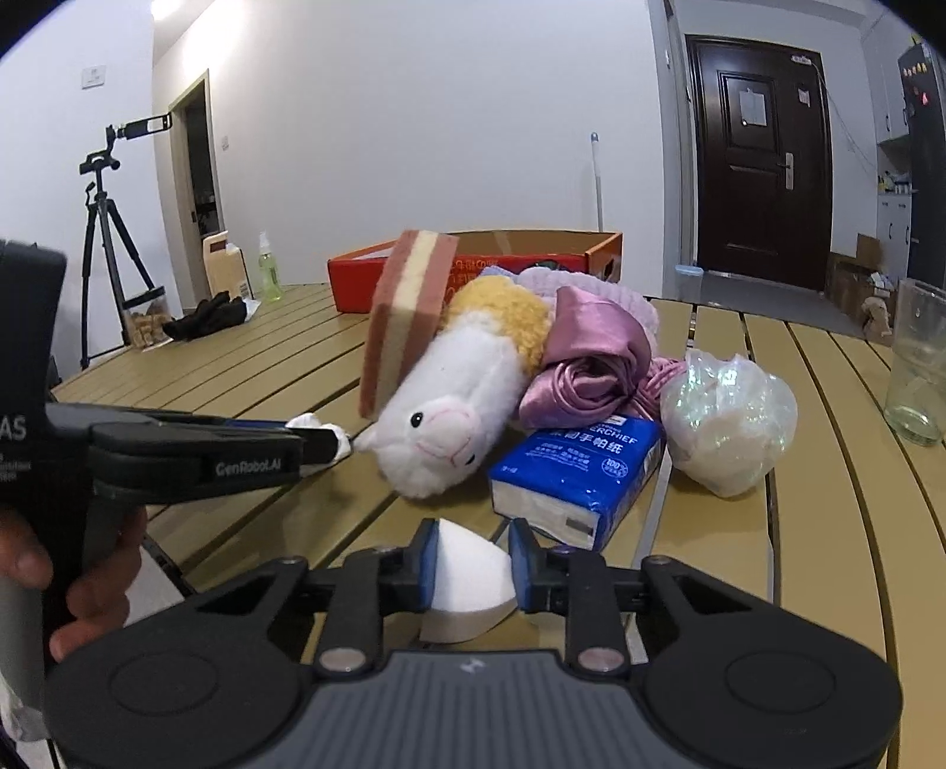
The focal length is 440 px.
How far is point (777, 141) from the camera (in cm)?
231.1
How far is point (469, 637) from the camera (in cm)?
12.6
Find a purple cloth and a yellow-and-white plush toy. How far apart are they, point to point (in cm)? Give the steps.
Purple cloth: at (599, 370), depth: about 18.9 cm
Yellow-and-white plush toy: at (444, 417), depth: about 17.1 cm
Offset in the image plane: about 7.0 cm
Depth offset = 18.9 - 17.1 = 1.8 cm
Distance = sqrt(offset in the image plane^2 + depth offset^2) = sqrt(7.0^2 + 1.8^2) = 7.2 cm
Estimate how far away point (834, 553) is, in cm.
14.2
